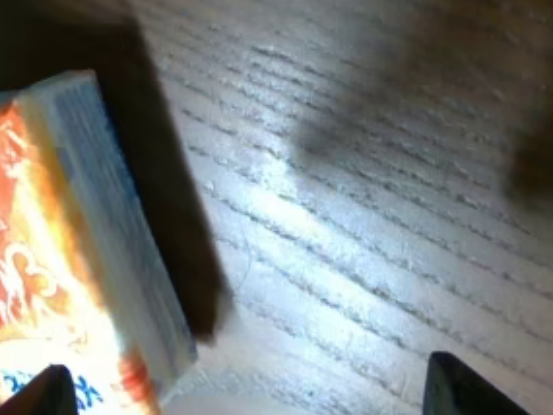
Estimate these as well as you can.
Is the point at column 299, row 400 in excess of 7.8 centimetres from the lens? Yes
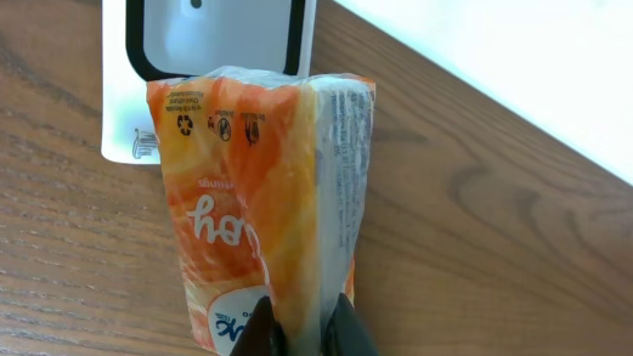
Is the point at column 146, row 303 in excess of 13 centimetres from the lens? Yes
